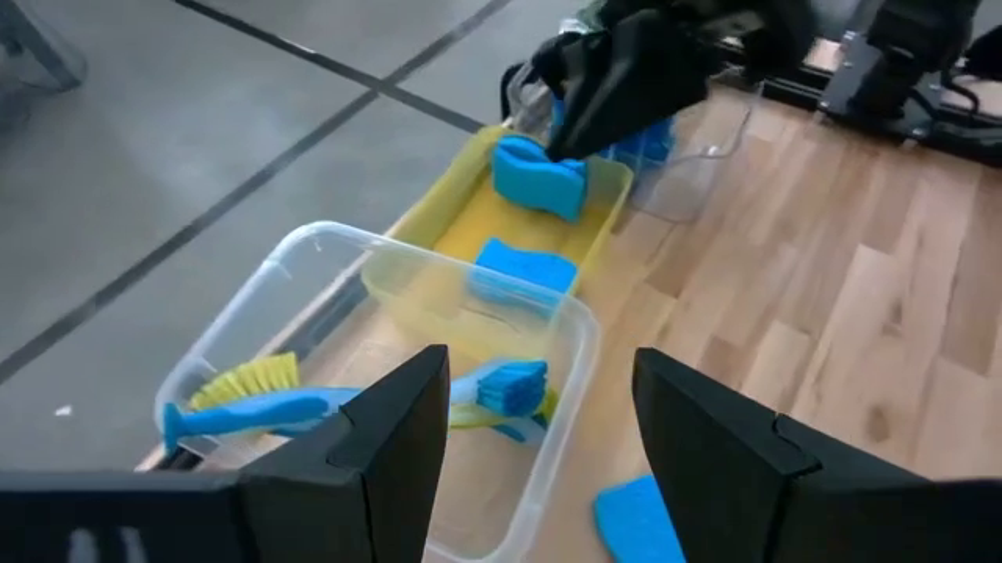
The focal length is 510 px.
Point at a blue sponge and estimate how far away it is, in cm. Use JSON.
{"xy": [540, 185], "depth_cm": 55.9}
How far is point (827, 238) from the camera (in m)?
0.553
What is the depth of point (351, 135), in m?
2.035
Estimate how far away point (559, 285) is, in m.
0.511
